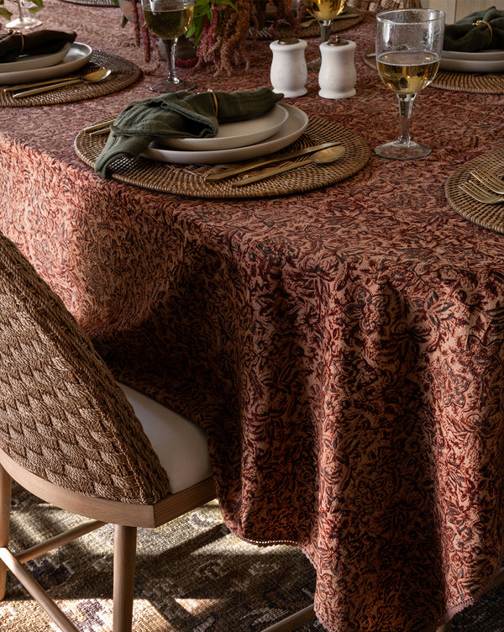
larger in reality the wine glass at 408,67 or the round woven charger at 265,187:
the round woven charger
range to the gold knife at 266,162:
1.6 metres
